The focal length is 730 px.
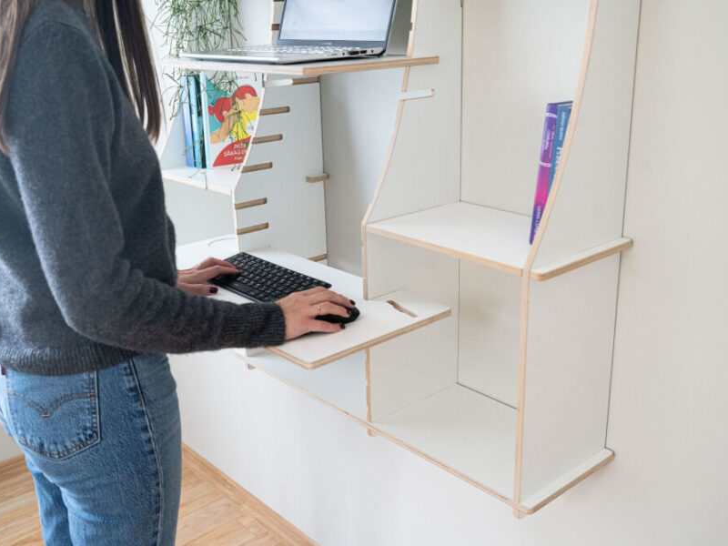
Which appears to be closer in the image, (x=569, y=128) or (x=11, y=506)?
(x=569, y=128)

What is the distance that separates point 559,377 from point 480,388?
1.26 feet

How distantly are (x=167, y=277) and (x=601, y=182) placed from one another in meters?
0.69

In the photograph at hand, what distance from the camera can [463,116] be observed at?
4.84 ft

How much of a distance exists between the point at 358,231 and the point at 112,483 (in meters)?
0.95

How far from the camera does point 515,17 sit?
1329mm

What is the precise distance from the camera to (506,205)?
4.73 feet

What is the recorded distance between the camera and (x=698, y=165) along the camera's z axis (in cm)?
112

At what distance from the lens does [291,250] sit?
1.89 meters

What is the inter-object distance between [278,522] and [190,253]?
0.93 metres

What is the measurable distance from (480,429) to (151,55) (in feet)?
2.97

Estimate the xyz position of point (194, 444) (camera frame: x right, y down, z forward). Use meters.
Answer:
(-0.61, 0.62, 2.65)

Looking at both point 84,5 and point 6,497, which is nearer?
point 84,5

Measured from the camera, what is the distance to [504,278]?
57.8 inches

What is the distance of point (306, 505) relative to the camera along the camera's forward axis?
7.16 ft

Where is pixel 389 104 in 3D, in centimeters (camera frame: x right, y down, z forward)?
(6, -38, 166)

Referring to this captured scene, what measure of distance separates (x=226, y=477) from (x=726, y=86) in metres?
2.01

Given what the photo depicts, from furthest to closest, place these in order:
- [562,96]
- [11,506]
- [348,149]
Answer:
[11,506]
[348,149]
[562,96]

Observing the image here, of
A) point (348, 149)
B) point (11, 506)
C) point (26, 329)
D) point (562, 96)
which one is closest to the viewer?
point (26, 329)

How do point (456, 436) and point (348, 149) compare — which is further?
point (348, 149)

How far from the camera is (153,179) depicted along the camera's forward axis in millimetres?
1002

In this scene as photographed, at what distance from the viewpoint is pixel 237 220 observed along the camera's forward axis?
1784 mm

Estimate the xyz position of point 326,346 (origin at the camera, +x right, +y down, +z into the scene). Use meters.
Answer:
(-0.06, 0.12, 1.25)
